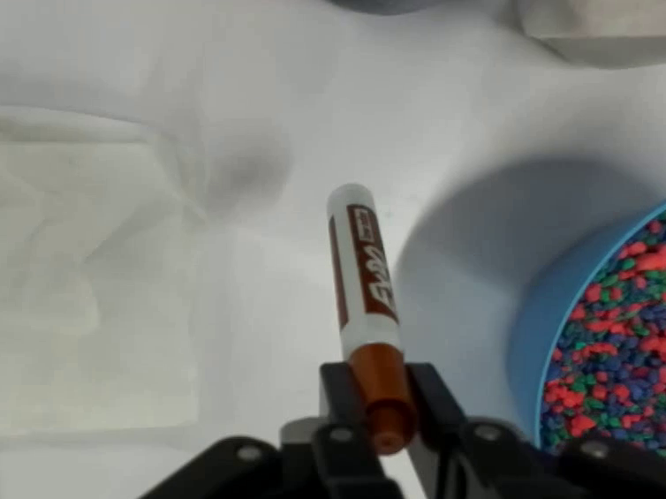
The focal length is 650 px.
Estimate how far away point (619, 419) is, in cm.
30.6
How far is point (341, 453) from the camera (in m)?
0.122
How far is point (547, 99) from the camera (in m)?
0.291
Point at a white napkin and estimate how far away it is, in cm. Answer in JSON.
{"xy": [32, 230], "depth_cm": 25.4}
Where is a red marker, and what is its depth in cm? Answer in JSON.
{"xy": [365, 297], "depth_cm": 18.0}
